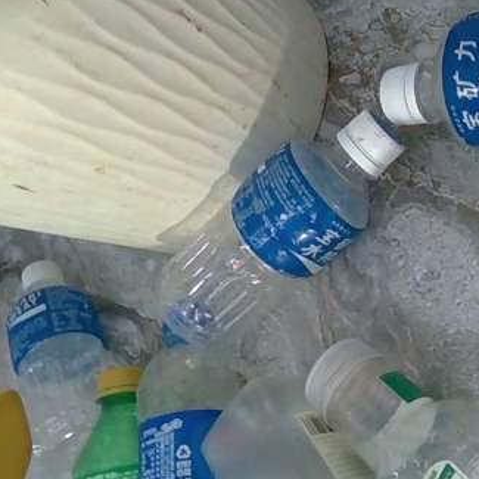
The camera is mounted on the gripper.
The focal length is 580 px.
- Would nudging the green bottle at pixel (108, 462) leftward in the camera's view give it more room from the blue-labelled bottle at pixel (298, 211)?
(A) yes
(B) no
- A
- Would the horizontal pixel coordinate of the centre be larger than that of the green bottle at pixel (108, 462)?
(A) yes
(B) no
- A
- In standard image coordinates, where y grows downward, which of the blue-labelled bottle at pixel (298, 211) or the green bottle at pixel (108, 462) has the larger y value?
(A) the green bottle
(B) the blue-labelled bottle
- A
